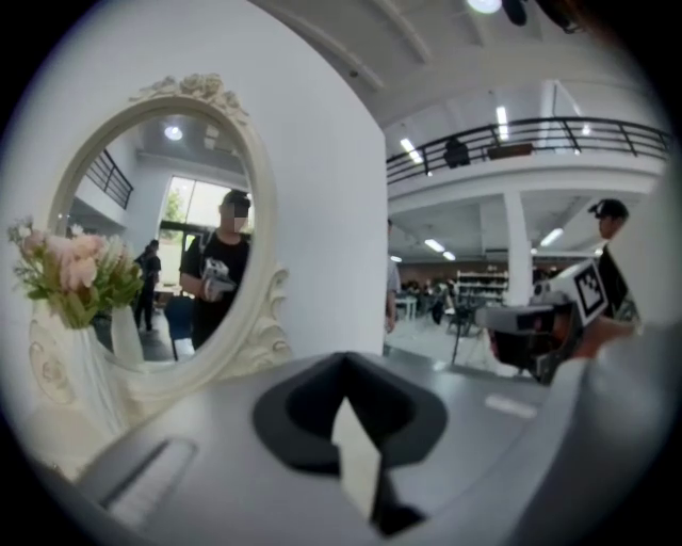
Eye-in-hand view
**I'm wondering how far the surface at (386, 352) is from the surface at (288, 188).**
9.1 feet

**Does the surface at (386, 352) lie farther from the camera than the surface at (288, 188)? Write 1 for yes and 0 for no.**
1

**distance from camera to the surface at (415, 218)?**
9.8 feet

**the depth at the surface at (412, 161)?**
8.6 feet

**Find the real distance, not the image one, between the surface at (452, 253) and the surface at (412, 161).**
11.1 feet

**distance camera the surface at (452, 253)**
15.3 feet

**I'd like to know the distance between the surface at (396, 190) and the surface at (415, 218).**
2.5 feet

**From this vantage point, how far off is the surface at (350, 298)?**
1.8 feet

